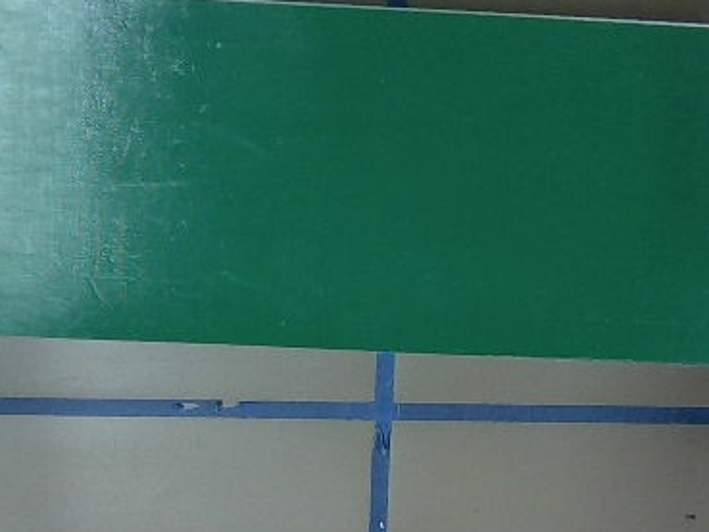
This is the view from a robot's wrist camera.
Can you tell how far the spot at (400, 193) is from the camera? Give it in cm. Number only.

38.6

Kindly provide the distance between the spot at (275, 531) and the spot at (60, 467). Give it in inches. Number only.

4.9

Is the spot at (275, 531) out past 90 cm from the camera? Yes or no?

no

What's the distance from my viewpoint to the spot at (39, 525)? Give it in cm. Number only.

50.2

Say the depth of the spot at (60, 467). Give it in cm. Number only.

49.4

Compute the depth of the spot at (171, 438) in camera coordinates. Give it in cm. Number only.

48.9

